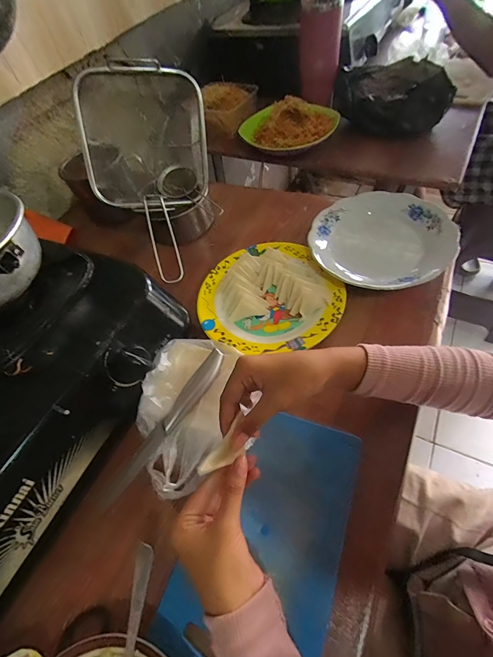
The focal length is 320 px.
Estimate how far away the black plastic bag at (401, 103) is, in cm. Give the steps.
Opposite edges: (332, 107), (456, 87)
Real size: about 30.5 cm
Size in pixels = sqrt((456 - 332)^2 + (107 - 87)^2) = 126 px
Depth = focal length * real size / size in pixels = 320 * 30.5 / 126 = 77.5 cm
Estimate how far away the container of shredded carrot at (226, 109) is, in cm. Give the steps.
Opposite edges: (202, 99), (257, 99)
Real size: about 13.9 cm
Size in pixels = 257 - 202 = 55 px
Depth = focal length * real size / size in pixels = 320 * 13.9 / 55 = 80.9 cm
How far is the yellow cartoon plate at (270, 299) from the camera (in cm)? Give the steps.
Opposite edges: (196, 298), (346, 298)
Real size: about 22.6 cm
Size in pixels = 346 - 196 = 150 px
Depth = focal length * real size / size in pixels = 320 * 22.6 / 150 = 48.2 cm
